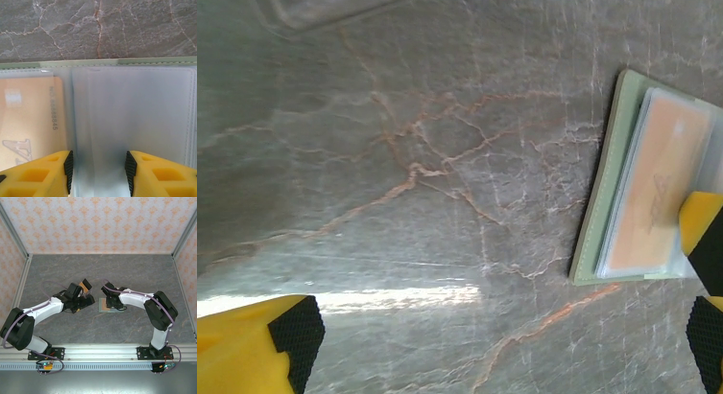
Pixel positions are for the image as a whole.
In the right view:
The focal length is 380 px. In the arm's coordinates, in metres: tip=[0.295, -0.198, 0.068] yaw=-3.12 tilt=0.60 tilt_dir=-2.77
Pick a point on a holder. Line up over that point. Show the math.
Holder: at (605, 203)
Going straight down, the gripper lands at: (421, 235)
Error right in the picture: about 0.089 m
Error up in the picture: about -0.002 m
Picture right, in the arm's axes = (cos(yaw), sin(yaw)) = (cos(-3.12), sin(-3.12)) = (-1.000, -0.022)
Picture up, in the arm's axes = (-sin(yaw), cos(yaw)) = (0.022, -1.000)
Move = error right * picture right + error up * picture up = 0.089 * (-1.000, -0.022) + (-0.002) * (0.022, -1.000) = (-0.089, 0.000) m
New position = tip + move = (0.295, -0.198) + (-0.089, 0.000) = (0.206, -0.198) m
Length of the move = sqrt((-0.089)^2 + 0.000^2) = 0.089 m
Lined up before moving (within 0.02 m)? 0.089 >= 0.02, so no
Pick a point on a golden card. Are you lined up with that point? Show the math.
Golden card: at (662, 177)
Going straight down, the gripper lands at: (421, 235)
Error right in the picture: about 0.128 m
Error up in the picture: about 0.005 m
Picture right, in the arm's axes = (cos(yaw), sin(yaw)) = (cos(-3.12), sin(-3.12)) = (-1.000, -0.022)
Picture up, in the arm's axes = (-sin(yaw), cos(yaw)) = (0.022, -1.000)
Move = error right * picture right + error up * picture up = 0.128 * (-1.000, -0.022) + 0.005 * (0.022, -1.000) = (-0.128, -0.008) m
New position = tip + move = (0.295, -0.198) + (-0.128, -0.008) = (0.167, -0.206) m
Length of the move = sqrt((-0.128)^2 + (-0.008)^2) = 0.128 m
Lined up (within 0.02 m)? 0.128 >= 0.02, so no
